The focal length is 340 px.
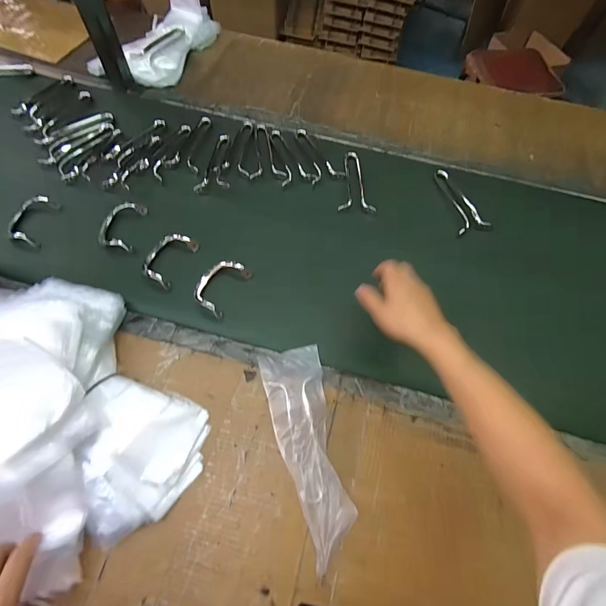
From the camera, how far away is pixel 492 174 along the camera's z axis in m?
0.728

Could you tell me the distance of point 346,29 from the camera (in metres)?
2.010

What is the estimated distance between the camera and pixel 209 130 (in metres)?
0.737

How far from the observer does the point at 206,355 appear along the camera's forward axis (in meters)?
0.518

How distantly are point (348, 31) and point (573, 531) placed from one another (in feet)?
8.206

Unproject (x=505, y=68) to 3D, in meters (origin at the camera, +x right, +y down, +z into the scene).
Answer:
(0.808, -0.938, 1.357)

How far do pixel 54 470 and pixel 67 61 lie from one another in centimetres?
92.5

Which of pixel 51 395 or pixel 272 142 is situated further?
pixel 272 142

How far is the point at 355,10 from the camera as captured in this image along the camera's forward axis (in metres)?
1.907

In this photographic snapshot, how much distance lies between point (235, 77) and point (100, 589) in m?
0.978

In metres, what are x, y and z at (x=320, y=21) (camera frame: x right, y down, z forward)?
(0.101, -1.652, 1.994)

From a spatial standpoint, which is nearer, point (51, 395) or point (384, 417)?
point (51, 395)

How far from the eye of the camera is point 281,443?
44.2cm

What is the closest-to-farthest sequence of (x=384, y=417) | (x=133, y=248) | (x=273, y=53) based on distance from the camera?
(x=384, y=417) → (x=133, y=248) → (x=273, y=53)

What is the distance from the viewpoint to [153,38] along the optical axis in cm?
84.5

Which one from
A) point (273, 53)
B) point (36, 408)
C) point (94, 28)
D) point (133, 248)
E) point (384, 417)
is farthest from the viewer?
point (273, 53)

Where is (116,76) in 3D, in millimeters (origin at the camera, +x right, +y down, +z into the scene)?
(-410, -498, 748)

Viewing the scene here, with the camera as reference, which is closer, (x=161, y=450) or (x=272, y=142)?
(x=161, y=450)

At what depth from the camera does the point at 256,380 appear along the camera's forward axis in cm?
50.3

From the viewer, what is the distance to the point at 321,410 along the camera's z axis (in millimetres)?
472

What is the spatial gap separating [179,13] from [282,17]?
1.445m

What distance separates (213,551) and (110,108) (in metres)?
0.854

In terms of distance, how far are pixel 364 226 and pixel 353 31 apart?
1.946 metres
